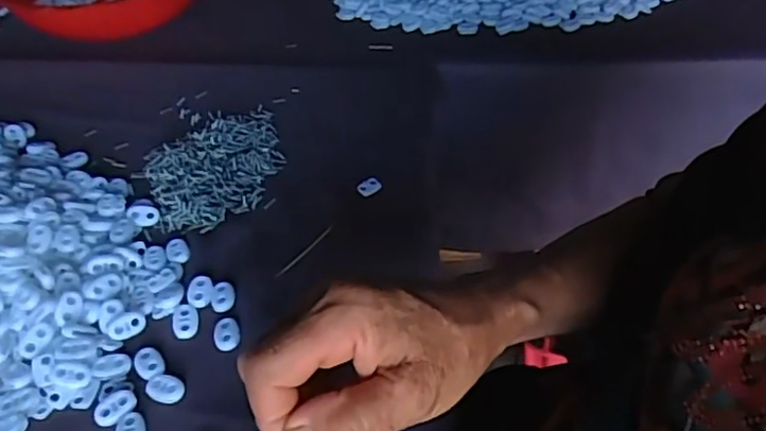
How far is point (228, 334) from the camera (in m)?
0.389
